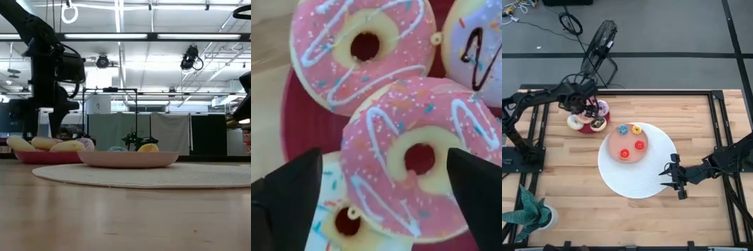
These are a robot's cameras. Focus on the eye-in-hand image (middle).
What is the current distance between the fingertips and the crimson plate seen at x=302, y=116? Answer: ~7 cm
